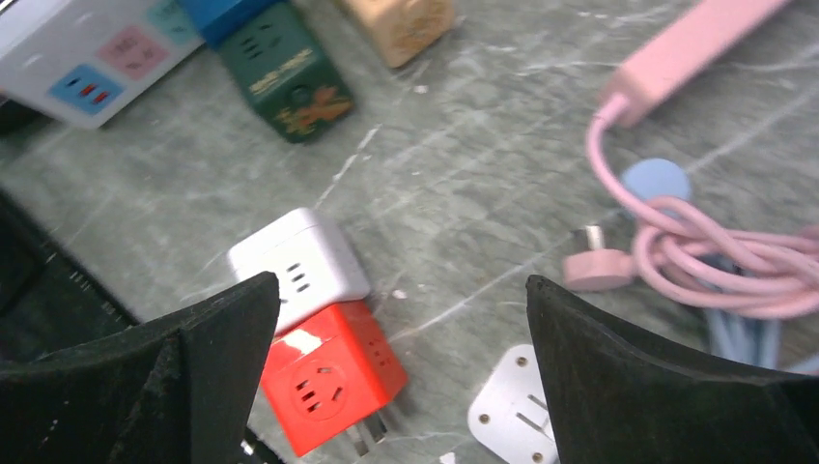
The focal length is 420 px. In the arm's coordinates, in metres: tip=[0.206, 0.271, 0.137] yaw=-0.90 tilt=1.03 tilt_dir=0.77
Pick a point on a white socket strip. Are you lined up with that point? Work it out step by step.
White socket strip: pixel (510, 424)
Going straight down, the gripper lands at: (442, 288)
Offset right in the picture ≈ 0.041 m
Offset up in the picture ≈ -0.079 m
Picture right, in the arm's axes = (cos(yaw), sin(yaw)) = (cos(-0.90), sin(-0.90)) = (0.622, -0.783)
Picture up, in the arm's axes = (-sin(yaw), cos(yaw)) = (0.783, 0.622)
Move = offset right * picture right + offset up * picture up = 0.041 * (0.622, -0.783) + (-0.079) * (0.783, 0.622) = (-0.036, -0.081) m
New position = tip + move = (0.206, 0.271) + (-0.036, -0.081) = (0.170, 0.190) m
Length of the move = sqrt((-0.036)^2 + (-0.081)^2) = 0.089 m
Lined up (within 0.02 m)? 0.089 >= 0.02, so no
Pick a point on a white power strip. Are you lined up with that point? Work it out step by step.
White power strip: pixel (299, 248)
Going straight down, the gripper lands at: (442, 288)
Offset right in the picture ≈ -0.071 m
Offset up in the picture ≈ 0.021 m
Picture right, in the arm's axes = (cos(yaw), sin(yaw)) = (cos(-0.90), sin(-0.90)) = (0.622, -0.783)
Picture up, in the arm's axes = (-sin(yaw), cos(yaw)) = (0.783, 0.622)
Move = offset right * picture right + offset up * picture up = -0.071 * (0.622, -0.783) + 0.021 * (0.783, 0.622) = (-0.028, 0.069) m
New position = tip + move = (0.206, 0.271) + (-0.028, 0.069) = (0.178, 0.340) m
Length of the move = sqrt((-0.028)^2 + 0.069^2) = 0.074 m
Lined up (within 0.02 m)? 0.074 >= 0.02, so no
